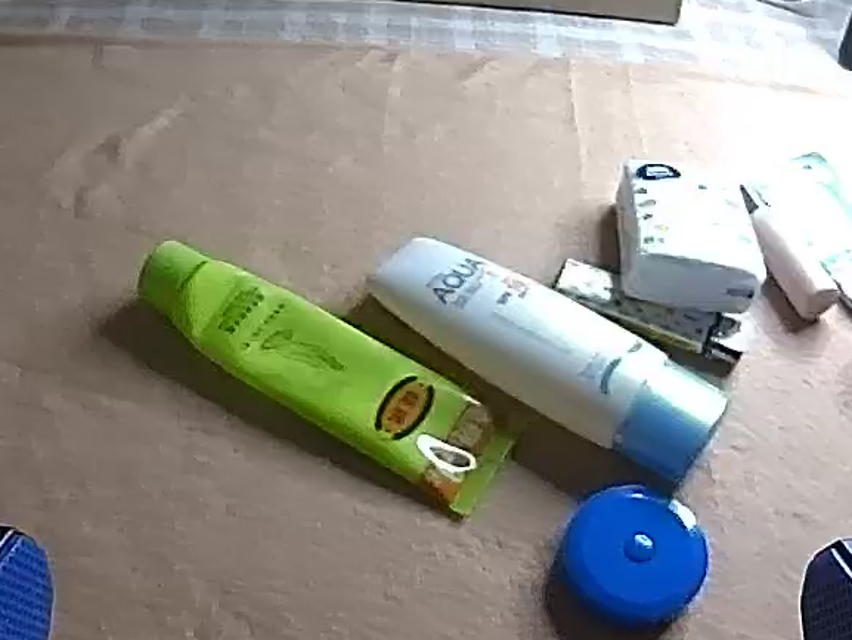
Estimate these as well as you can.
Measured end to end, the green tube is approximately 0.15 m.
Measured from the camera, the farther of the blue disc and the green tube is the green tube.
